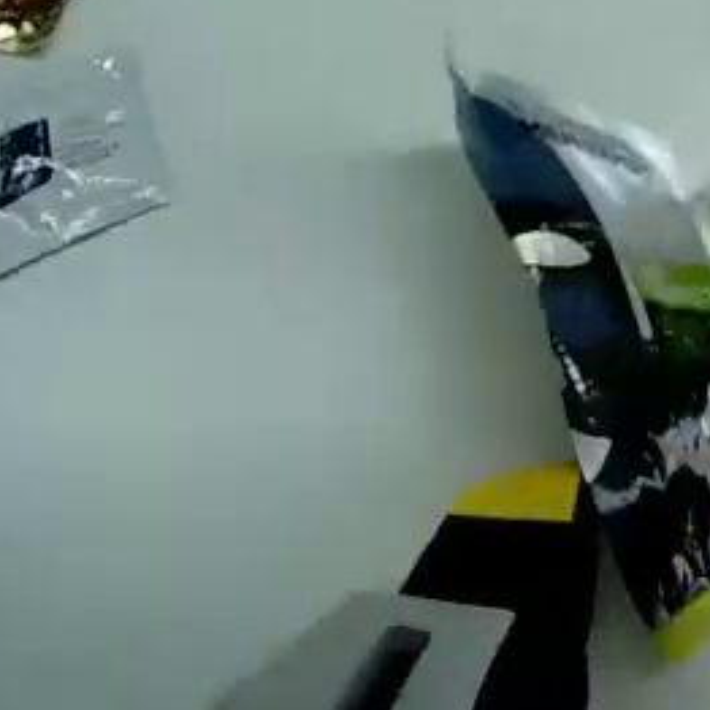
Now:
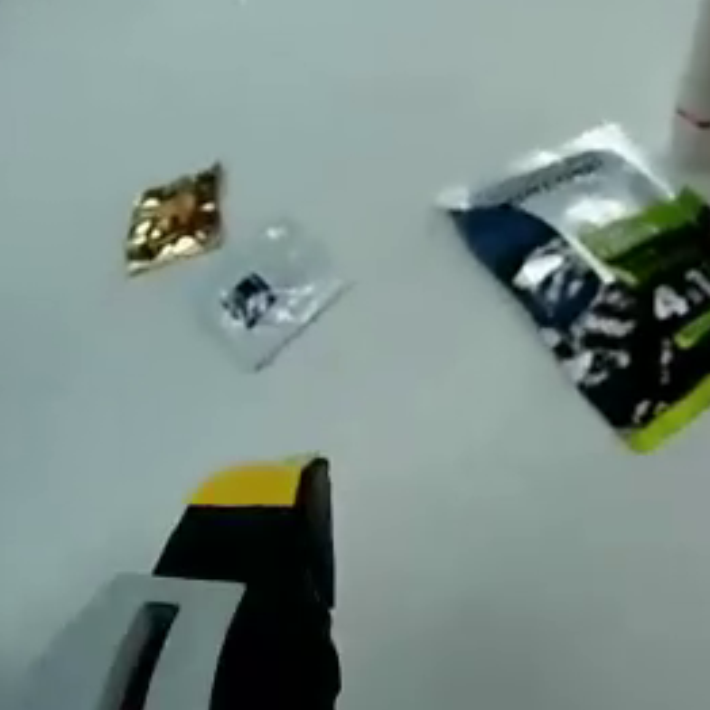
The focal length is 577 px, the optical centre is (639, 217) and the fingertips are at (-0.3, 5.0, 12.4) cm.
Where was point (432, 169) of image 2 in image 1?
[374, 73]
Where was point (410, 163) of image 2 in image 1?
[344, 60]
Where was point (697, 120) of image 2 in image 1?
out of view
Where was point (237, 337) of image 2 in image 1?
out of view
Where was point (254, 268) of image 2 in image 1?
[51, 111]
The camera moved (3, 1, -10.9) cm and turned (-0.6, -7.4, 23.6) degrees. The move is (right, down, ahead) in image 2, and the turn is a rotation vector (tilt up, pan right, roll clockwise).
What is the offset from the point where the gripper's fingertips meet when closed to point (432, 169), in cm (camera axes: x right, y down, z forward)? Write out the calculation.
In image 1: (374, 73)
Lens distortion: too large to triangulate
Estimated depth ≈ 29.2 cm
Right of the camera ≈ -11.0 cm
Down from the camera ≈ -2.5 cm
Offset = (right, down, depth) − fingertips = (-11.0, -2.5, 29.2) − (-0.3, 5.0, 12.4) = (-10.7, -7.5, 16.8) cm
If I closed now, would that point be between the fingertips? no
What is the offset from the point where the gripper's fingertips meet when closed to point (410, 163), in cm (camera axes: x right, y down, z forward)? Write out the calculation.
In image 1: (344, 60)
Lens distortion: too large to triangulate
Estimated depth ≈ 29.2 cm
Right of the camera ≈ -12.3 cm
Down from the camera ≈ -2.9 cm
Offset = (right, down, depth) − fingertips = (-12.3, -2.9, 29.2) − (-0.3, 5.0, 12.4) = (-12.0, -7.9, 16.8) cm
If I closed now, would that point be between the fingertips? no
